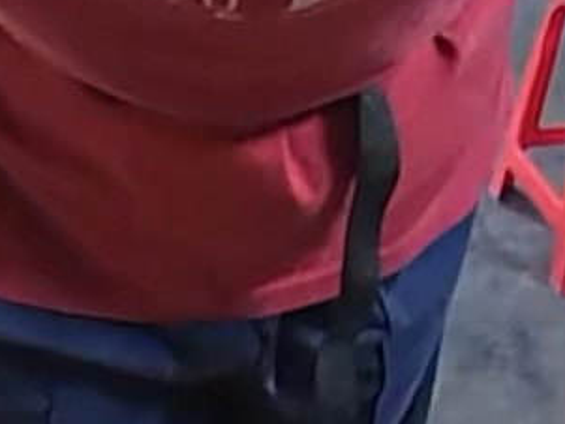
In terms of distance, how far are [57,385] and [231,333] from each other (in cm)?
8.9

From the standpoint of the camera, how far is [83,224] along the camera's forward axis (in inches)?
20.97

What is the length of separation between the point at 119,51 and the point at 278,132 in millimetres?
143

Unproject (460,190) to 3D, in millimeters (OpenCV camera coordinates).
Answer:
(91, -11, 613)

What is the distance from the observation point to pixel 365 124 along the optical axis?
1.667ft

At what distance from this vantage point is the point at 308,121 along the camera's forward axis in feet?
1.680

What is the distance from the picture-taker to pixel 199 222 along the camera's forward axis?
0.526m

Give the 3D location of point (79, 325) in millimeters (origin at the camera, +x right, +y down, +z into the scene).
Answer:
(-97, 55, 590)

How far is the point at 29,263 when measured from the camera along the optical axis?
1.837 ft

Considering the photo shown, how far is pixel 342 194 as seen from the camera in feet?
1.750

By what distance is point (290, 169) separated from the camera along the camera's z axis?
511 mm

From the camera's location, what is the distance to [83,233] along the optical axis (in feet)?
1.763

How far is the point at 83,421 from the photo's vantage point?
2.008ft

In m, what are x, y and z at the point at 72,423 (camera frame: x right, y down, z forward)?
(-0.105, 0.105, 0.610)

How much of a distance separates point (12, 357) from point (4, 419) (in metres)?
0.035
